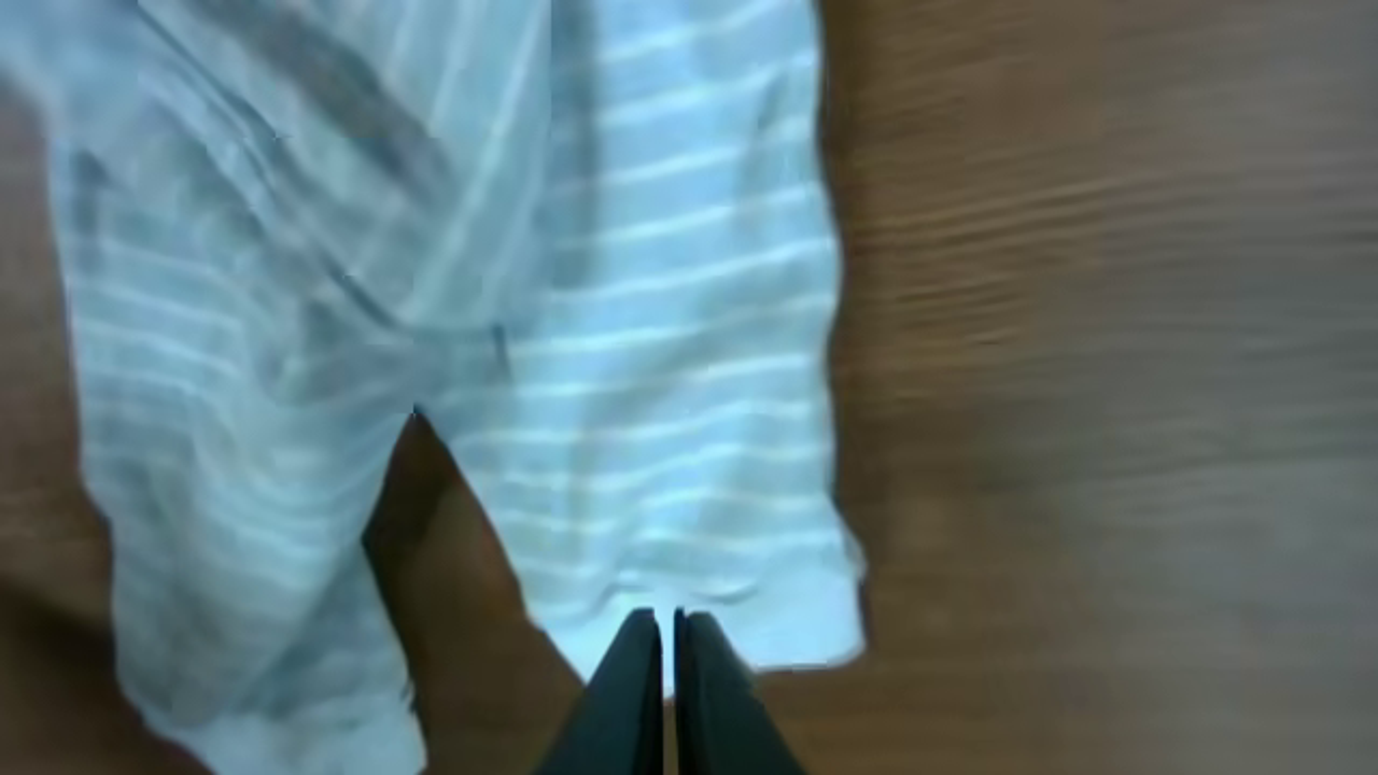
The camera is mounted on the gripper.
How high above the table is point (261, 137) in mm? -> Approx. 0 mm
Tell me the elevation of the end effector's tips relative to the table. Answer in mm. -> Approx. 60 mm
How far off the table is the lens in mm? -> Approx. 133 mm
